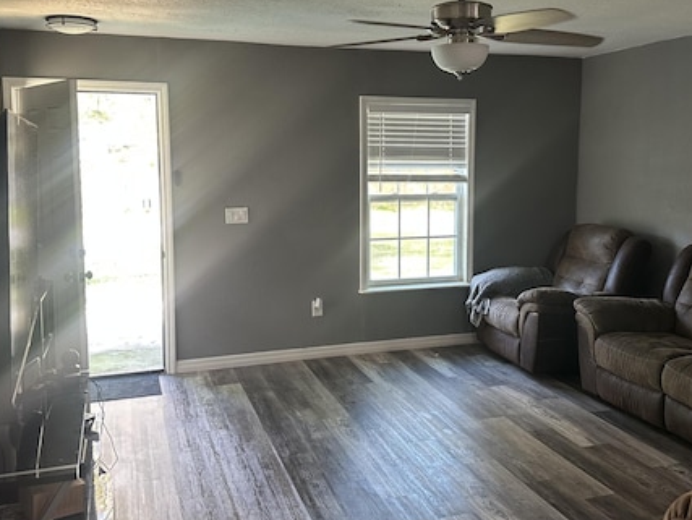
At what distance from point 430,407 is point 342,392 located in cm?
64

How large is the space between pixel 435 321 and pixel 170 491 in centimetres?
298

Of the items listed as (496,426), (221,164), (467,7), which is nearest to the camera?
(467,7)

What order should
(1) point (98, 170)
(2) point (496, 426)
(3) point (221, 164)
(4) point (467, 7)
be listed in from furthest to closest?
(1) point (98, 170) > (3) point (221, 164) > (2) point (496, 426) > (4) point (467, 7)

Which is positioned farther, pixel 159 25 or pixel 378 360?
pixel 378 360

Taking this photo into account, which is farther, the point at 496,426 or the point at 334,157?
the point at 334,157

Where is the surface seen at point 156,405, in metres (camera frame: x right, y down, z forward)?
(-1.25, 0.96, 4.67)

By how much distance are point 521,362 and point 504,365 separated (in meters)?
0.22

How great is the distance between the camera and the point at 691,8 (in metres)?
3.83

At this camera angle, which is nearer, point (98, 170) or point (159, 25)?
point (159, 25)

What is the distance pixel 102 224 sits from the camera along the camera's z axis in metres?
7.51

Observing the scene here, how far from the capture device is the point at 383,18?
164 inches

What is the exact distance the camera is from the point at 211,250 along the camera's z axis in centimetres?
527

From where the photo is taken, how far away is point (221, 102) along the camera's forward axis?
5.13 m

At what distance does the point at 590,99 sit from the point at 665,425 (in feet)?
10.0

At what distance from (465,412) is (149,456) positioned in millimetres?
1933

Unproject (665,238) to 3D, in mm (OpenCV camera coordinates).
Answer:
(2449, -161, 5172)

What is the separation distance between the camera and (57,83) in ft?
10.7

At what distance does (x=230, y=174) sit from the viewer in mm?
5229

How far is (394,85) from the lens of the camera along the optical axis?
18.1 feet

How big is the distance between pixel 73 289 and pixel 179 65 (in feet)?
6.31

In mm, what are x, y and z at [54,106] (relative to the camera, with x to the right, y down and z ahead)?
(-1367, -725, 3265)

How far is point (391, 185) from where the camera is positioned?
568cm
